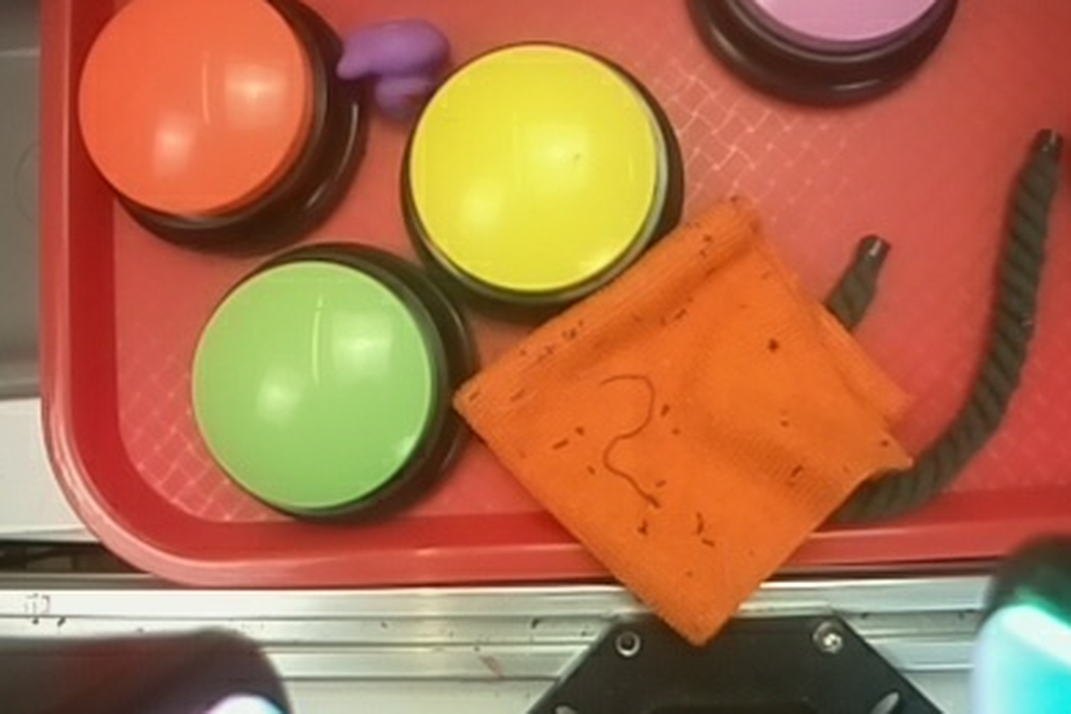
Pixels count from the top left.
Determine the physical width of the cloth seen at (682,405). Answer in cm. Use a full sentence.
Edge to edge, the cloth seen at (682,405) spans 10.2cm.

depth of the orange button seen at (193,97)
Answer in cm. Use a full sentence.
Relative to the camera, the orange button seen at (193,97) sits at a depth of 25.1cm.

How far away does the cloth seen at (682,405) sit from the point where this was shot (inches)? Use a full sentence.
From where the picture was taken, the cloth seen at (682,405) is about 10.6in away.

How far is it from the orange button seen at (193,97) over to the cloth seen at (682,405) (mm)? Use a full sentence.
Going straight from the orange button seen at (193,97) to the cloth seen at (682,405) covers 165mm.

